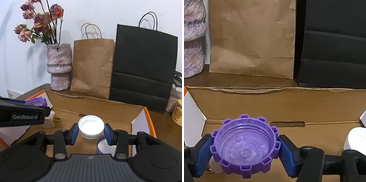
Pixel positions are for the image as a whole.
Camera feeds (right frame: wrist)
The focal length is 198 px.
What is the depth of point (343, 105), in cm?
30.5
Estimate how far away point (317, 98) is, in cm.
29.9
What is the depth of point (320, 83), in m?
0.437
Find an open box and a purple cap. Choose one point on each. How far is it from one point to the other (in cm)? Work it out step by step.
Open box: pixel (274, 109), depth ≈ 31.2 cm
Purple cap: pixel (244, 147), depth ≈ 14.7 cm
Offset in the image plane ≈ 4.7 cm
Depth offset = 31.2 − 14.7 = 16.5 cm
Total distance = √(offset in the image plane² + depth offset²) = √(4.7² + 16.5²) = 17.2 cm
